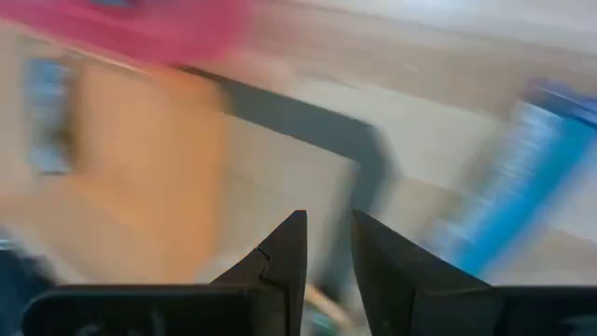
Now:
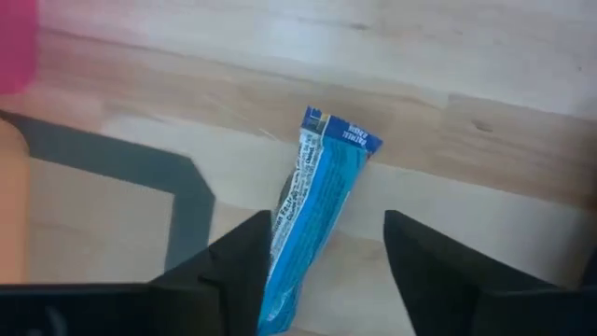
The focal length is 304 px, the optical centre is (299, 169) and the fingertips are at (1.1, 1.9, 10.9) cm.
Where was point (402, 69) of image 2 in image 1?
out of view
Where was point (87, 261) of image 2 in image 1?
[268, 212]
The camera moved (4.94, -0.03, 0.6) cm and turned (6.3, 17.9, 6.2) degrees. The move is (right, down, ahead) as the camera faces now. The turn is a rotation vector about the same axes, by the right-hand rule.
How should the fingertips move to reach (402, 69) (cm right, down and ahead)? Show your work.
Match in image 1: out of view, so can't triangulate
Estimated depth ≈ 15.5 cm
Right of the camera = (x - centre x) * depth / focal length = (402 - 299) * 15.5 / 304 = 5.3 cm
Down from the camera = (y - centre y) * depth / focal length = (69 - 169) * 15.5 / 304 = -5.1 cm
From the fingertips = (right, down, depth) - fingertips = (5.3, -5.1, 15.5) - (1.1, 1.9, 10.9) = (4.2, -7.0, 4.6) cm
Is that point where the fingertips would close? no
